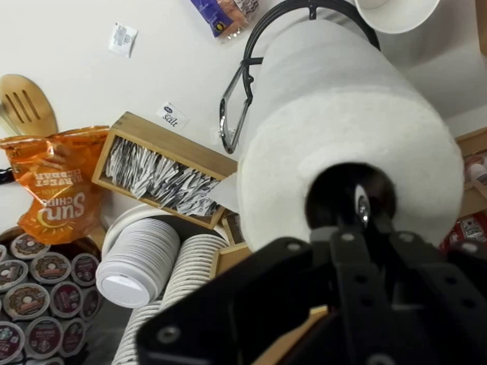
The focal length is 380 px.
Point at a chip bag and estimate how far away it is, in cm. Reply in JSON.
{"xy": [61, 190], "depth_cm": 49.4}
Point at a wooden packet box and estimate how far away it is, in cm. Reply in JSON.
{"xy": [179, 138], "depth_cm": 53.4}
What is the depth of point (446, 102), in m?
0.539
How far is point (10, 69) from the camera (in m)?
0.485
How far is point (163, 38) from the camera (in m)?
0.476
